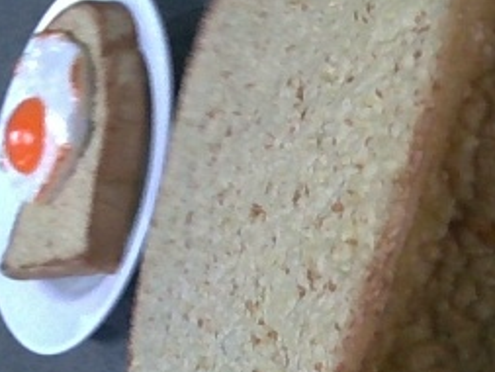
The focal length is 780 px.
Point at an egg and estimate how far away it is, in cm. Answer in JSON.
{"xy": [45, 110], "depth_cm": 36.4}
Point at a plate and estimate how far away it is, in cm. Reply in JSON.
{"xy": [49, 316], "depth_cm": 40.8}
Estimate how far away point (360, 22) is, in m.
0.10
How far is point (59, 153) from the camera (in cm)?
35.5
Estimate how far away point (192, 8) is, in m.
0.36
